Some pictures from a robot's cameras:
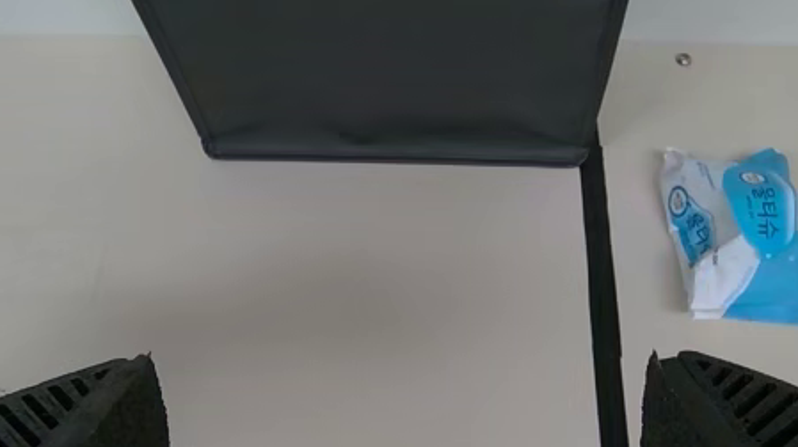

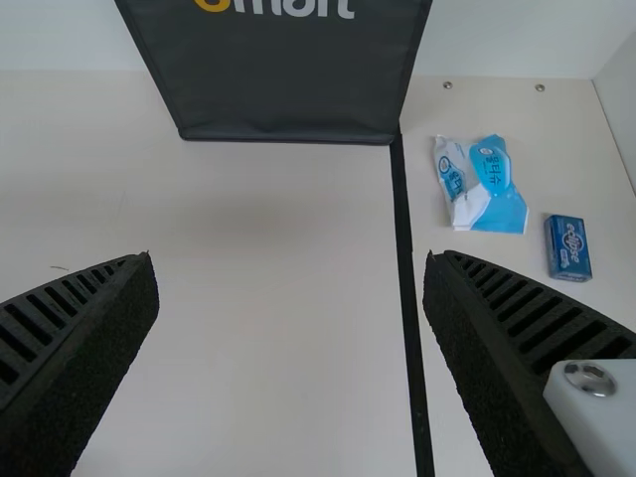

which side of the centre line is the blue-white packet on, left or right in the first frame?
right
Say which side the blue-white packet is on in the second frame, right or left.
right
